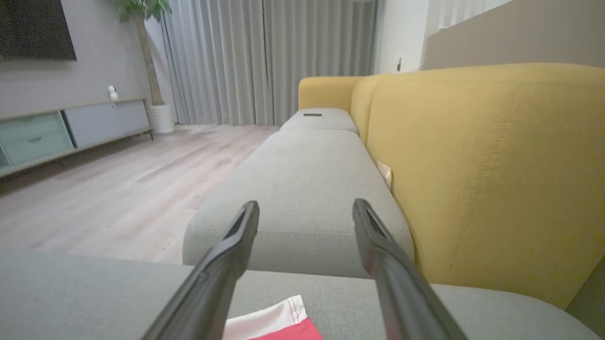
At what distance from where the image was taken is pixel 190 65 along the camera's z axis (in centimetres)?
336.5

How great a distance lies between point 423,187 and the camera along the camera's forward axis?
0.542 metres

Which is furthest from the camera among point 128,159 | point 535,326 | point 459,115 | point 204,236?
point 128,159

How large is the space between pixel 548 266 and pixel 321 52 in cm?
340.2

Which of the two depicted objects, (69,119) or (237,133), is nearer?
(69,119)

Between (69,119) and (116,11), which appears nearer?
(69,119)

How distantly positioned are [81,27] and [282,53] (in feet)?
7.162

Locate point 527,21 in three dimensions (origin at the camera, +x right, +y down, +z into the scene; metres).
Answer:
(0.634, -0.474, 0.617)

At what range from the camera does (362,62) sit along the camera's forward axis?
3.142m

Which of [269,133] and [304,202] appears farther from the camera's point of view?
[269,133]

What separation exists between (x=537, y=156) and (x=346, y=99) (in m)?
2.369

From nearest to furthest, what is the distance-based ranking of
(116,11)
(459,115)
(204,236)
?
(459,115) → (204,236) → (116,11)

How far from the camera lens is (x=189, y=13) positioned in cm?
310.0

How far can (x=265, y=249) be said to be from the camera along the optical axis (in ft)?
1.718

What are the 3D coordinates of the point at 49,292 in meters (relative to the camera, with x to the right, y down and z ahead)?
(-0.368, 0.150, 0.318)

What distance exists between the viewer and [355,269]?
0.507 m

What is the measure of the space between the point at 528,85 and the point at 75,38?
3.335m

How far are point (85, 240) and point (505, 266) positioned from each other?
1483 millimetres

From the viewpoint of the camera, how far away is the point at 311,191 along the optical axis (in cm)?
63.8

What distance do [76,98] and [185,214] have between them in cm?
210.7

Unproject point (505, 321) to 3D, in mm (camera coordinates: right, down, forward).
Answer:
(264, 174, 293)

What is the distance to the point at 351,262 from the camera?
509 millimetres

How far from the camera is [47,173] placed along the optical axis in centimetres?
180.9
